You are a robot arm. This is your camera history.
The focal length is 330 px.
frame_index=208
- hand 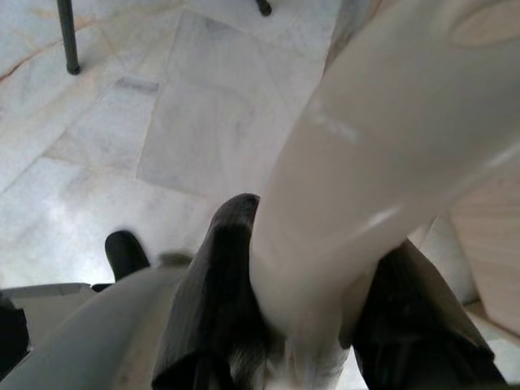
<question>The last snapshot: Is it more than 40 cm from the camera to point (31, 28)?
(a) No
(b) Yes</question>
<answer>(b)</answer>
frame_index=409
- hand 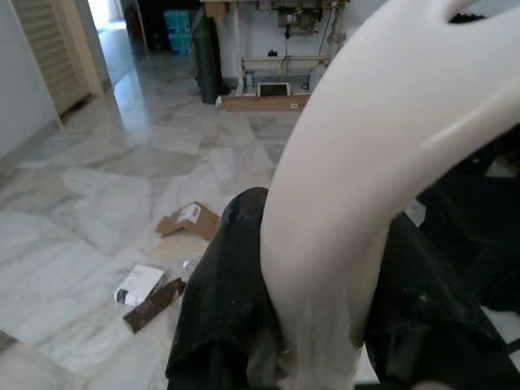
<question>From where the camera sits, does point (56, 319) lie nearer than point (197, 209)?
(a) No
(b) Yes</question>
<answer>(b)</answer>
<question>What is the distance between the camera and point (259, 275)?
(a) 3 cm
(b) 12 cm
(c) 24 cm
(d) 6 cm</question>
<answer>(d)</answer>
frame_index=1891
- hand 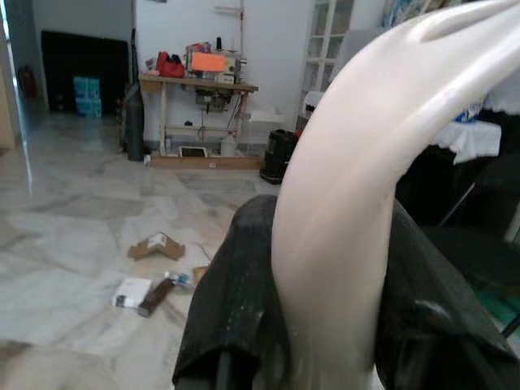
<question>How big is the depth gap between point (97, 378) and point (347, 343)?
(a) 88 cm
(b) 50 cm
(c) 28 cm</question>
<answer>(a)</answer>
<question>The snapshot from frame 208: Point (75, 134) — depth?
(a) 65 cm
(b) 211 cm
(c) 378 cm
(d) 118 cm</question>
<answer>(a)</answer>
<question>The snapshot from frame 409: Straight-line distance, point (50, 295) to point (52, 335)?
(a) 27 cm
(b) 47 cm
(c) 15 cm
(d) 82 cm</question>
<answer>(c)</answer>
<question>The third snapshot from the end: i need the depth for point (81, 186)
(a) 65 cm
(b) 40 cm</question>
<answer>(a)</answer>
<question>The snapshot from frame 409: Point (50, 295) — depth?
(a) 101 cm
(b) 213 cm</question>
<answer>(a)</answer>
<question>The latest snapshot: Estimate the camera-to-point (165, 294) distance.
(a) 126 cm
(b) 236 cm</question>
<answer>(a)</answer>
